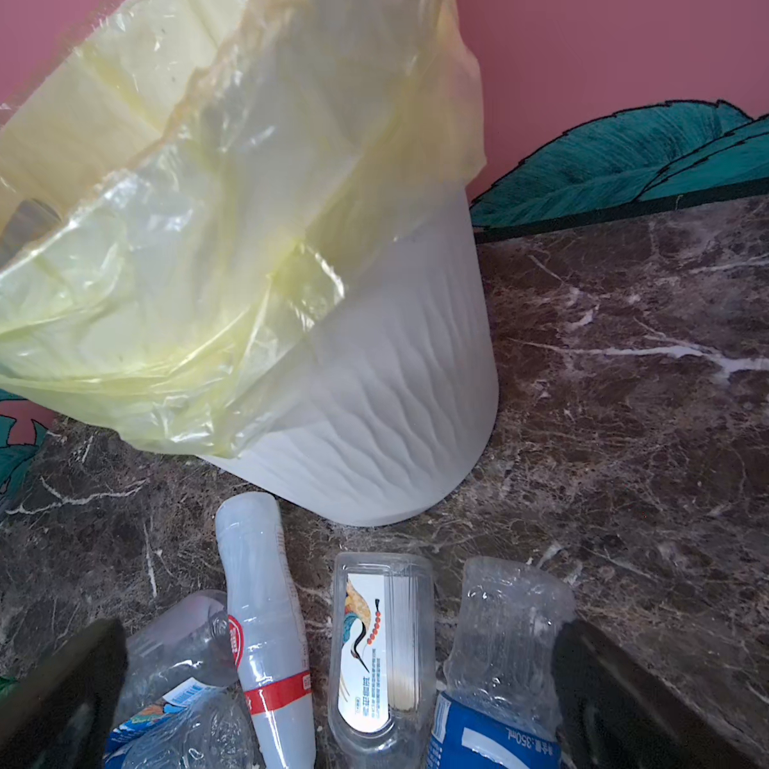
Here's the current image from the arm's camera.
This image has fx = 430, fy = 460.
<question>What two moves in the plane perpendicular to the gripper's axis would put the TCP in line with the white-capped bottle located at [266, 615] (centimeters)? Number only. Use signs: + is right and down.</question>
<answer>[-5.1, 17.9]</answer>
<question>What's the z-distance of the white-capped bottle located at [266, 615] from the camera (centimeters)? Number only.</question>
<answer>30.6</answer>
